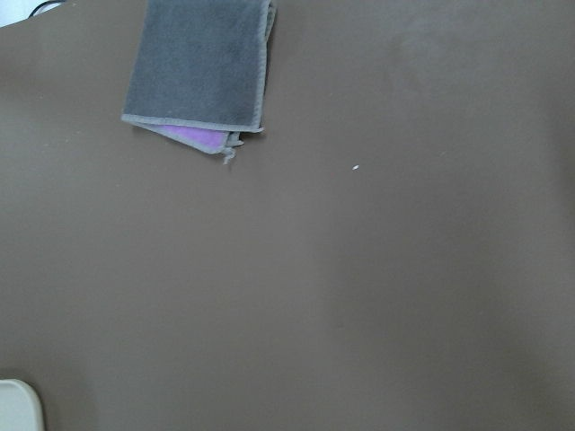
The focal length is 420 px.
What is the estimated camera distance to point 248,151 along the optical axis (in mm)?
348

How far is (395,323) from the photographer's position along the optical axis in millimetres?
307

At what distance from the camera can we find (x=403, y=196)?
0.305 m

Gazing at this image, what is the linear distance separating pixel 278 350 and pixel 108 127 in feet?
0.857

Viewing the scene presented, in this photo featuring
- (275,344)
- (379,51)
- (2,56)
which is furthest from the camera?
(2,56)

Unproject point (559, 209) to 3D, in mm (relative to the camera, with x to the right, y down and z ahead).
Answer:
(177, -3, 272)

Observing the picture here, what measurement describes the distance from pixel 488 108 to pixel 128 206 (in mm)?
312

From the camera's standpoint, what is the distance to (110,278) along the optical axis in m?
0.396

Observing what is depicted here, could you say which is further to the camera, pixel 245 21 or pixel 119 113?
pixel 119 113

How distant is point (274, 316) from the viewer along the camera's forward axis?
338mm

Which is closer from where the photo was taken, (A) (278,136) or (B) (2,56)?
(A) (278,136)

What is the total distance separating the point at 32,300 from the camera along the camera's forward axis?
1.410ft

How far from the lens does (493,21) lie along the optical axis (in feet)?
0.935

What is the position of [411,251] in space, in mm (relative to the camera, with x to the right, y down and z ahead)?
(90, 28, 303)

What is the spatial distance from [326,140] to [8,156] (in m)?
0.351

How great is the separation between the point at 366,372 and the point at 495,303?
0.346 feet

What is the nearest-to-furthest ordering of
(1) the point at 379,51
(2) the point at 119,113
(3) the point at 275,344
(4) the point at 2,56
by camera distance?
1. (1) the point at 379,51
2. (3) the point at 275,344
3. (2) the point at 119,113
4. (4) the point at 2,56

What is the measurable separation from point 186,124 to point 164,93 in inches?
1.42

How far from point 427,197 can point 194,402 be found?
0.860ft

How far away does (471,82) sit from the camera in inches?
11.42

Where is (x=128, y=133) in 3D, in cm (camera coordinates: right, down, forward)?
(-15.1, -7.6, 39.0)

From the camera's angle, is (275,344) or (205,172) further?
(205,172)

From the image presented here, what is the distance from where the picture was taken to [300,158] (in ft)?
1.091
